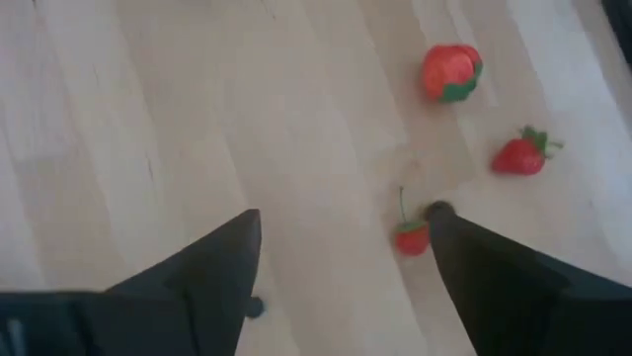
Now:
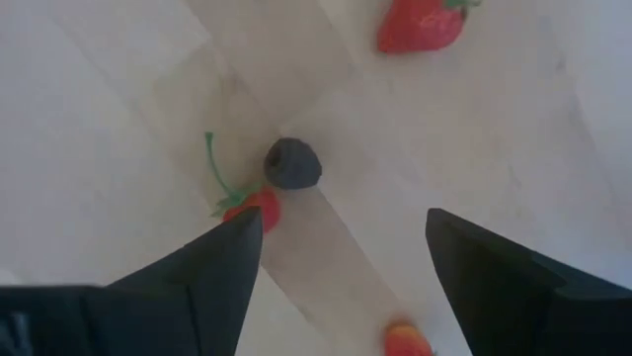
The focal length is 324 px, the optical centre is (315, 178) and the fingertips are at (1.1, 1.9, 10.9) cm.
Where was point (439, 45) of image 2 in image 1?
[530, 173]
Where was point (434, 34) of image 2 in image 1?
[531, 166]
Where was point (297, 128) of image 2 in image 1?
[446, 196]
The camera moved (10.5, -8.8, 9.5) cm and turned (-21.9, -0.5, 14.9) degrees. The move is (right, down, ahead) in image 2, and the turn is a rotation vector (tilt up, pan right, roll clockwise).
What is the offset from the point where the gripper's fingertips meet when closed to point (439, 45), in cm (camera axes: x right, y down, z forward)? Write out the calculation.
Match in image 1: (530, 173)
Lens distortion: small
Corrected for the turn = (530, 173) rotated by (21.9, 0.5, -14.9) degrees = (534, -23)
Parallax in x = 534 - 439 = 95 px
Pixels from centre = 534 - 315 = 219 px
Depth = (focal length · move right - pixels from centre · move ahead) / parallax = (324 · 10.5 - 219 · 9.5) / 95 = (3402 - 2080.5) / 95 = 1321.5 / 95 = 13.9 cm
Right of the camera = (x - centre x) · depth / focal length = (439 - 315) · 13.9 / 324 = 5.3 cm
Down from the camera = (y - centre y) · depth / focal length = (45 - 178) · 13.9 / 324 = -5.7 cm
From the fingertips = (right, down, depth) - fingertips = (5.3, -5.7, 13.9) - (1.1, 1.9, 10.9) = (4.2, -7.6, 3.0) cm
Would the fingertips close on that exact spot? no
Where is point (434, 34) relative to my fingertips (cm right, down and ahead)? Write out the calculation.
Match in image 1: (531, 166)
Lens distortion: small
Corrected for the turn = (531, 166) rotated by (21.9, 0.5, -14.9) degrees = (535, -32)
Parallax in x = 535 - 434 = 101 px
Pixels from centre = 535 - 315 = 220 px
Depth = (focal length · move right - pixels from centre · move ahead) / parallax = (324 · 10.5 - 220 · 9.5) / 101 = (3402 - 2090) / 101 = 1312 / 101 = 13.0 cm
Right of the camera ≈ 4.9 cm
Down from the camera ≈ -5.9 cm
From the fingertips = (right, down, depth) - fingertips = (4.9, -5.9, 13.0) - (1.1, 1.9, 10.9) = (3.8, -7.8, 2.1) cm
Would the fingertips close on that exact spot? no
